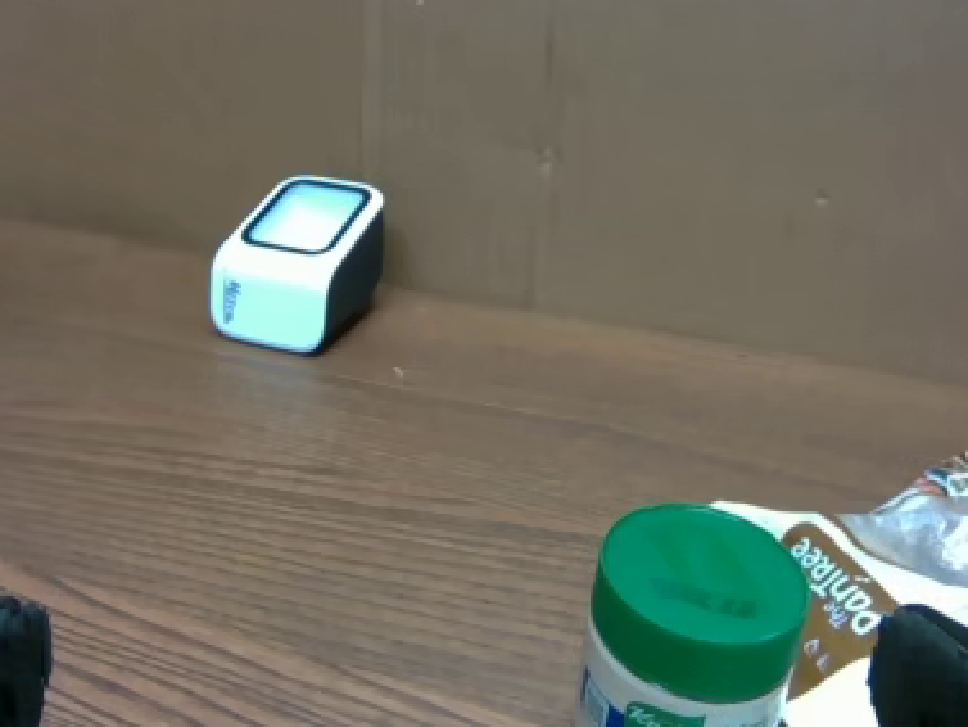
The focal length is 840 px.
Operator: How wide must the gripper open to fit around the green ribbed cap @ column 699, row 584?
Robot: Looks like 0.061 metres.
